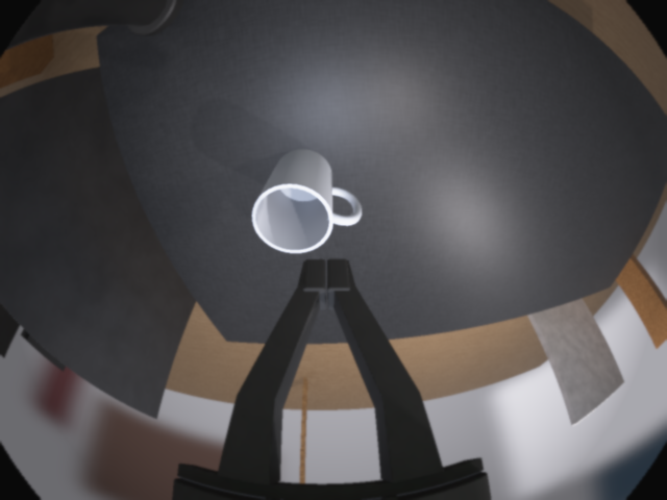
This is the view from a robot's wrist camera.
**Question:** What distance is there between the mug at (298,208) and the spot at (549,270), in inches?
**Answer:** 26.0 in

**Question:** Work out how far the mug at (298,208) is from the camera's viewpoint. Give it in inches.
**Answer:** 12.7 in

**Question:** For my depth test, please say which of the spot at (496,169) and the spot at (297,43) is the farther object.
**Answer:** the spot at (496,169)

